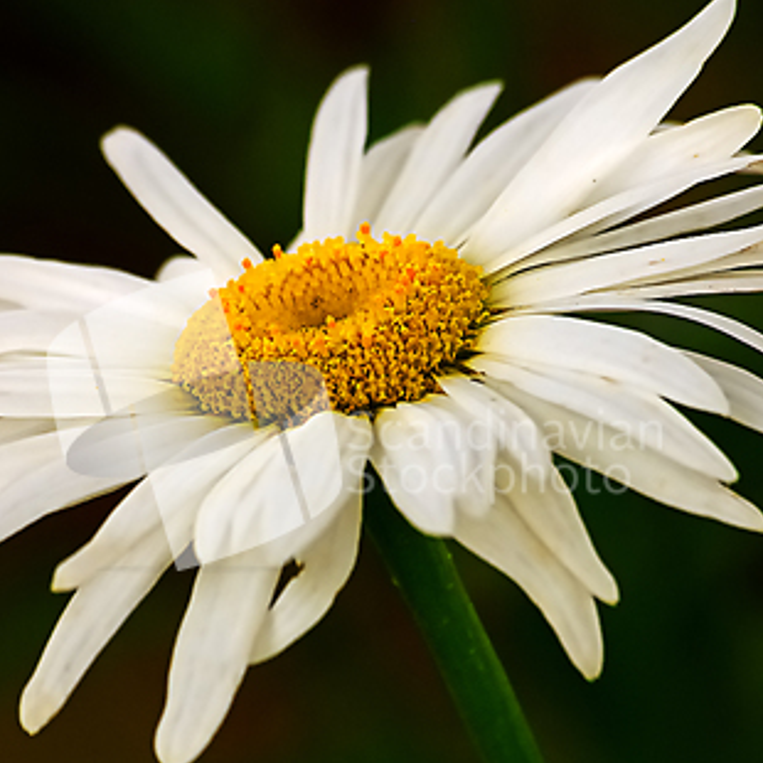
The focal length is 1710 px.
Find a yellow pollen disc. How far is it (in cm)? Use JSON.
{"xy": [331, 328], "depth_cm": 11.7}
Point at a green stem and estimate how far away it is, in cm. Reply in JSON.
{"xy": [473, 675], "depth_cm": 11.3}
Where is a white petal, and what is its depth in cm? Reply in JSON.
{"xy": [6, 392], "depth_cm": 11.6}
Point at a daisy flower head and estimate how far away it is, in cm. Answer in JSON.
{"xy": [340, 375], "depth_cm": 11.4}
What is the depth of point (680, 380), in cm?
10.1
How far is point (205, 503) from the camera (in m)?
0.105
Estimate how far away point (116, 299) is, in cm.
13.6
